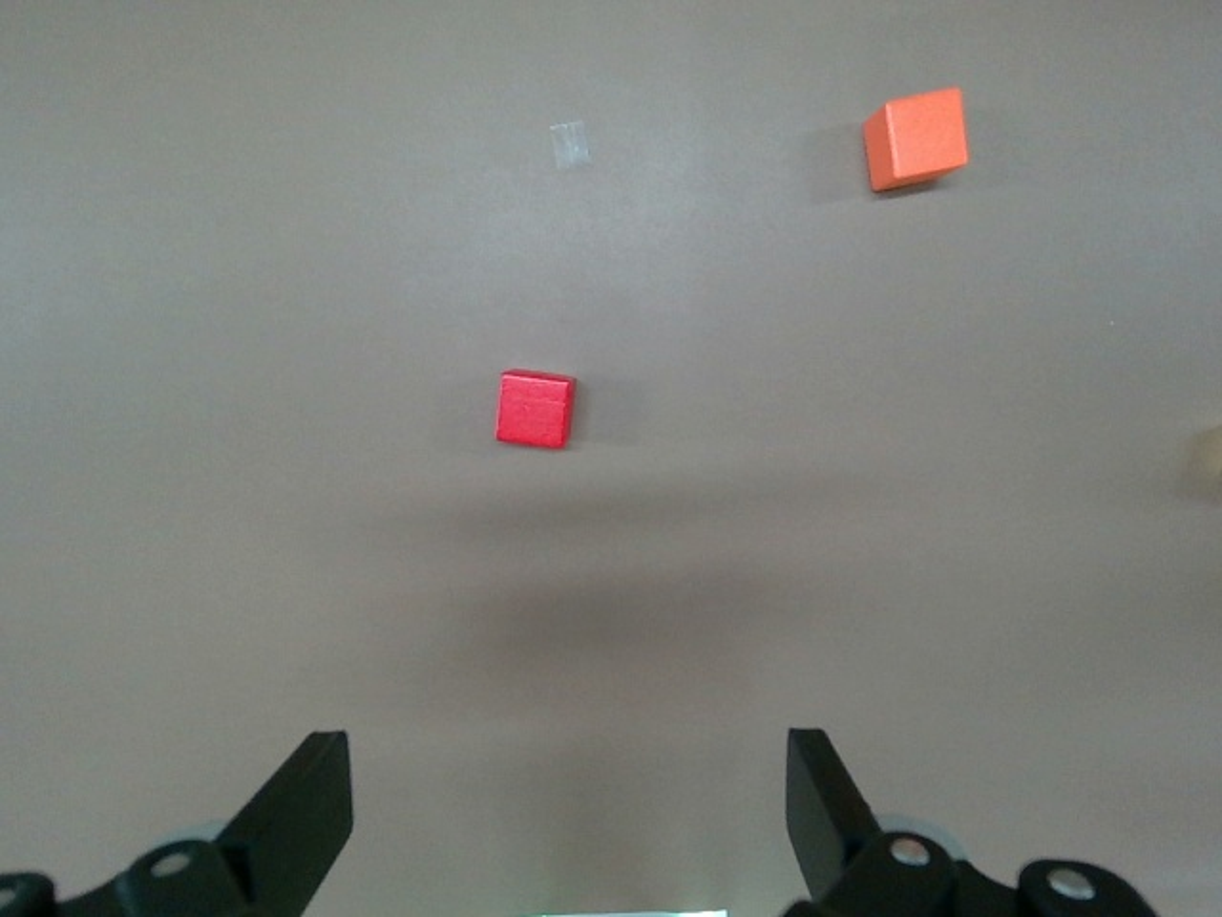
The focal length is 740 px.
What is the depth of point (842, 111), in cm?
51.8
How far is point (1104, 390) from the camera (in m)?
0.55
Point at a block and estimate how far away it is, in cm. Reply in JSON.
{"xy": [919, 132], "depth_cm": 48.1}
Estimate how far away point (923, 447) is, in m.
0.56
